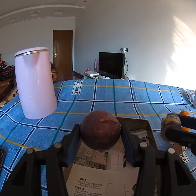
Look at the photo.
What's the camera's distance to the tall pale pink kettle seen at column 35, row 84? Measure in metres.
0.239 metres.

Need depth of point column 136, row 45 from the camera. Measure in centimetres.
138.7 centimetres.

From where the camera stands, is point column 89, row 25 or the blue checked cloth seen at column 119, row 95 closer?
The blue checked cloth seen at column 119, row 95.

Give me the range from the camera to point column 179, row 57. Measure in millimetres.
831 millimetres.

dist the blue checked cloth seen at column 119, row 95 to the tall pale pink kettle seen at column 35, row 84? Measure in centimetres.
31.1 centimetres.

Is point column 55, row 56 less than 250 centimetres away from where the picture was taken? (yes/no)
No.

